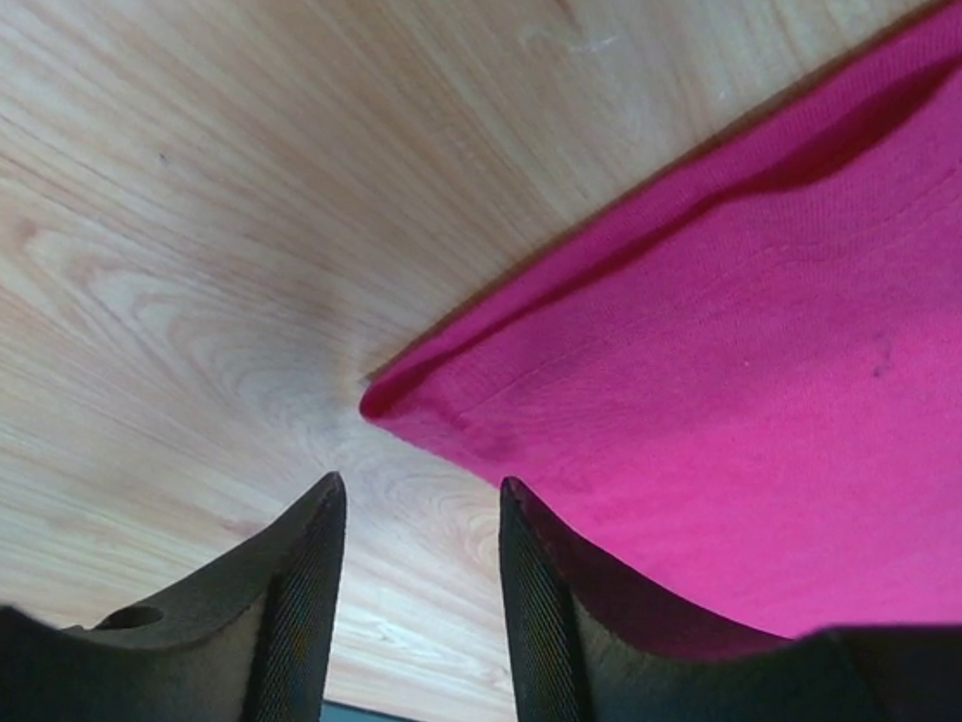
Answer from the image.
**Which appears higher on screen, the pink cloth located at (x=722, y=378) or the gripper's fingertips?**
The pink cloth located at (x=722, y=378).

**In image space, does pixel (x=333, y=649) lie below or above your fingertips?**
Below.

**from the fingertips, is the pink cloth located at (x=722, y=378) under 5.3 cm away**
No.

